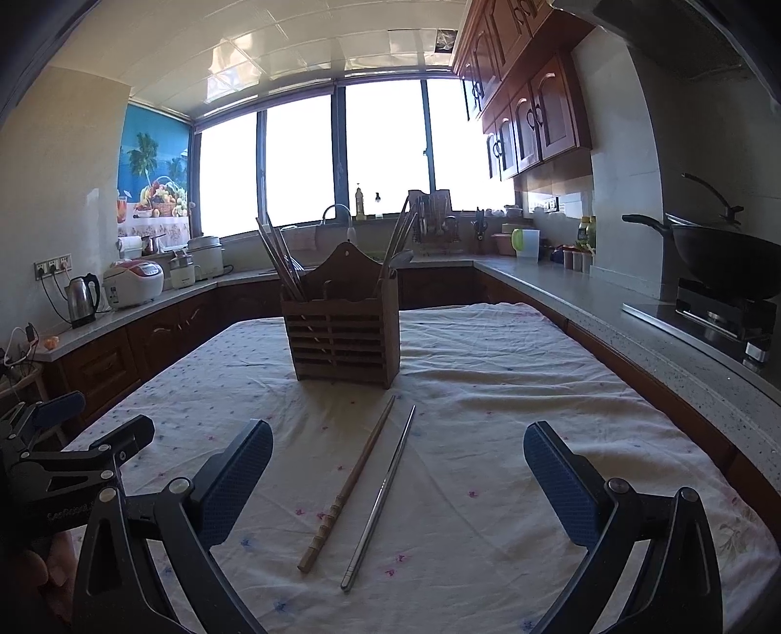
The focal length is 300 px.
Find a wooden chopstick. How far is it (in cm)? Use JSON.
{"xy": [329, 520], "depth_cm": 18.2}
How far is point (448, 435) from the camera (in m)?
0.281
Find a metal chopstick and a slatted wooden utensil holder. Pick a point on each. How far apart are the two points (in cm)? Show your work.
Metal chopstick: pixel (359, 553), depth: about 15.6 cm
Slatted wooden utensil holder: pixel (342, 335), depth: about 37.6 cm
Difference across the image: about 14.7 cm
Depth difference = 37.6 - 15.6 = 22.0 cm
Distance = sqrt(difference across the image^2 + depth difference^2) = sqrt(14.7^2 + 22.0^2) = 26.5 cm
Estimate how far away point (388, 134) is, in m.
1.876
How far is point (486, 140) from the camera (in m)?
1.662
